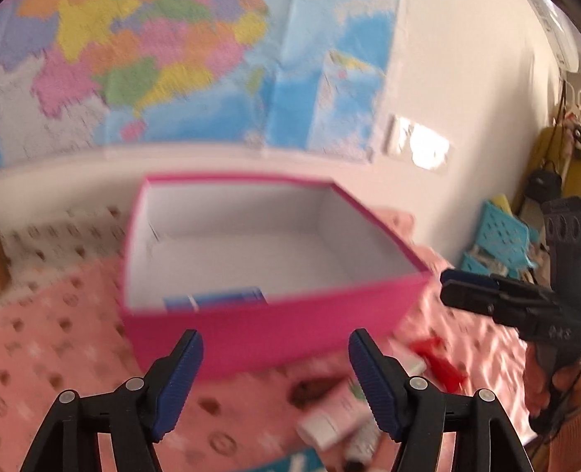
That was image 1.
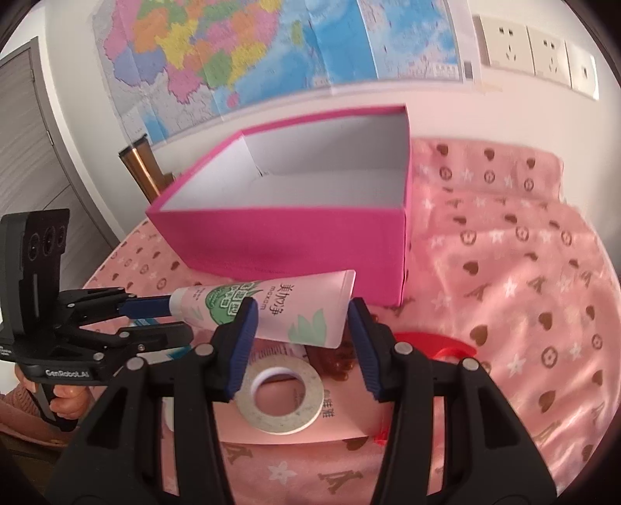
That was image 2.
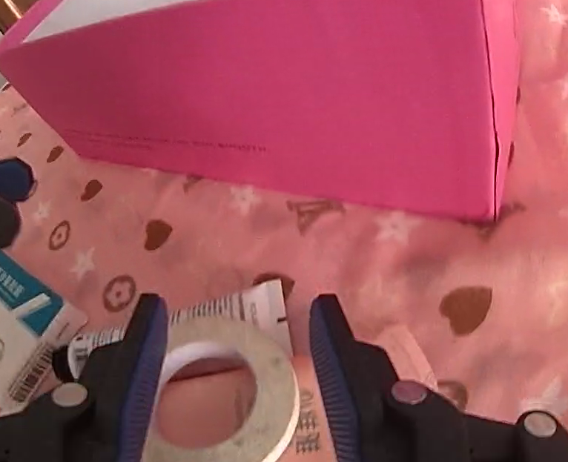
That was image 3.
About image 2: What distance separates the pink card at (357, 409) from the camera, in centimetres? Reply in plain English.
Looks like 12.8 cm.
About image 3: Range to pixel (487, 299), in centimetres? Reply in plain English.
Around 14.7 cm.
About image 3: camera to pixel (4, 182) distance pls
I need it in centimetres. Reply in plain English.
Roughly 15.5 cm.
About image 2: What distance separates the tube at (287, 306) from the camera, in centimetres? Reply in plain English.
Estimated at 12.7 cm.
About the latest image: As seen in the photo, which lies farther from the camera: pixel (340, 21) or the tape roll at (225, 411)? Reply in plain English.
That would be the tape roll at (225, 411).
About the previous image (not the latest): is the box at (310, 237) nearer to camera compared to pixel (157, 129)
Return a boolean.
true
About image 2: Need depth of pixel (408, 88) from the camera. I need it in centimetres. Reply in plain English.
The camera is 27.1 cm from pixel (408, 88).
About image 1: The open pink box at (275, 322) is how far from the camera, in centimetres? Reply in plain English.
The open pink box at (275, 322) sits about 17.5 cm away.
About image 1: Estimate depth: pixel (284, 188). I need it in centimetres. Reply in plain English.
It's about 39.1 cm away.
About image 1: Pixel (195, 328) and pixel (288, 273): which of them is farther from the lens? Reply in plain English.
It would be pixel (288, 273).
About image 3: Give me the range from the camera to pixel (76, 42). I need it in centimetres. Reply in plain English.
Roughly 17.6 cm from the viewpoint.
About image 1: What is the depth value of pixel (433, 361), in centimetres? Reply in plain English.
25.1 cm.
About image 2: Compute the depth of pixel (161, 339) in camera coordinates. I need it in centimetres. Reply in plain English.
I'd estimate 12.6 cm.
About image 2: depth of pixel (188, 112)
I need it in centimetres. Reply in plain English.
44.6 cm or so.
